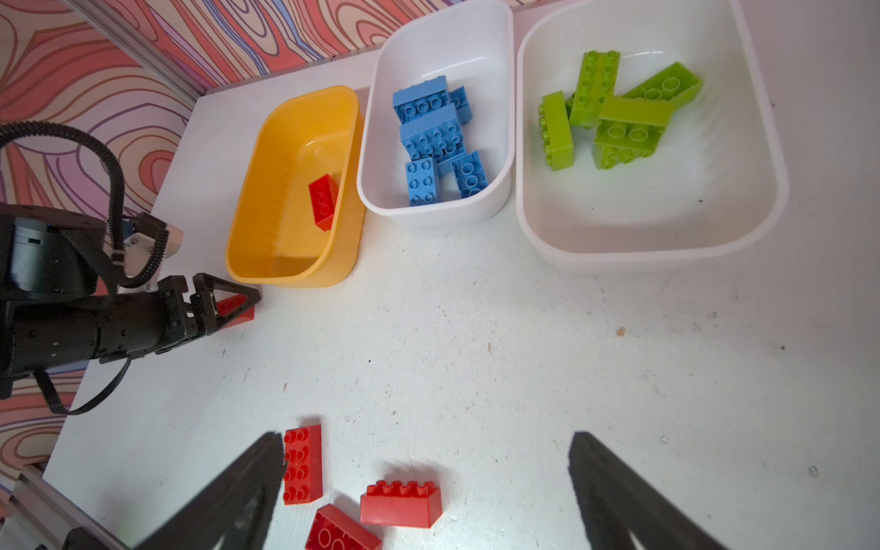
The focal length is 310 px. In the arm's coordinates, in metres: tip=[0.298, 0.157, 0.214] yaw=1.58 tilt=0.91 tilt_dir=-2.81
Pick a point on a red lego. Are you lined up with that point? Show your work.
Red lego: pixel (398, 505)
Spot straight below the gripper: (506, 419)
Offset right in the picture ~ -0.089 m
Offset up in the picture ~ -0.060 m
Picture right, in the arm's axes = (cos(yaw), sin(yaw)) = (cos(1.58), sin(1.58)) = (-0.009, 1.000)
Picture up, in the arm's axes = (-sin(yaw), cos(yaw)) = (-1.000, -0.009)
Move = offset right * picture right + offset up * picture up = -0.089 * (-0.009, 1.000) + (-0.060) * (-1.000, -0.009) = (0.061, -0.088) m
Goal = tip + move = (0.298, 0.157) + (0.061, -0.088) = (0.359, 0.069) m
Distance to move = sqrt(0.061**2 + (-0.088)**2) = 0.107 m
Lined up (within 0.02 m)? 0.107 >= 0.02, so no
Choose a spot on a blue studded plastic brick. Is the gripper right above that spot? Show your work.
Blue studded plastic brick: pixel (423, 176)
Spot straight below the gripper: (506, 419)
Offset right in the picture ~ -0.058 m
Offset up in the picture ~ 0.224 m
Picture right, in the arm's axes = (cos(yaw), sin(yaw)) = (cos(1.58), sin(1.58)) = (-0.009, 1.000)
Picture up, in the arm's axes = (-sin(yaw), cos(yaw)) = (-1.000, -0.009)
Move = offset right * picture right + offset up * picture up = -0.058 * (-0.009, 1.000) + 0.224 * (-1.000, -0.009) = (-0.223, -0.060) m
Goal = tip + move = (0.298, 0.157) + (-0.223, -0.060) = (0.075, 0.097) m
Distance to move = sqrt((-0.223)**2 + (-0.060)**2) = 0.231 m
Lined up (within 0.02 m)? 0.231 >= 0.02, so no
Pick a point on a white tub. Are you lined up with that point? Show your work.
White tub: pixel (456, 42)
Spot straight below the gripper: (506, 419)
Offset right in the picture ~ -0.012 m
Offset up in the picture ~ 0.403 m
Picture right, in the arm's axes = (cos(yaw), sin(yaw)) = (cos(1.58), sin(1.58)) = (-0.009, 1.000)
Picture up, in the arm's axes = (-sin(yaw), cos(yaw)) = (-1.000, -0.009)
Move = offset right * picture right + offset up * picture up = -0.012 * (-0.009, 1.000) + 0.403 * (-1.000, -0.009) = (-0.403, -0.016) m
Goal = tip + move = (0.298, 0.157) + (-0.403, -0.016) = (-0.105, 0.141) m
Distance to move = sqrt((-0.403)**2 + (-0.016)**2) = 0.403 m
Lined up (within 0.02 m)? 0.403 >= 0.02, so no
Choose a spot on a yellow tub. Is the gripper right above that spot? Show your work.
Yellow tub: pixel (279, 249)
Spot straight below the gripper: (506, 419)
Offset right in the picture ~ -0.289 m
Offset up in the picture ~ 0.204 m
Picture right, in the arm's axes = (cos(yaw), sin(yaw)) = (cos(1.58), sin(1.58)) = (-0.009, 1.000)
Picture up, in the arm's axes = (-sin(yaw), cos(yaw)) = (-1.000, -0.009)
Move = offset right * picture right + offset up * picture up = -0.289 * (-0.009, 1.000) + 0.204 * (-1.000, -0.009) = (-0.201, -0.291) m
Goal = tip + move = (0.298, 0.157) + (-0.201, -0.291) = (0.097, -0.134) m
Distance to move = sqrt((-0.201)**2 + (-0.291)**2) = 0.354 m
Lined up (within 0.02 m)? 0.354 >= 0.02, so no
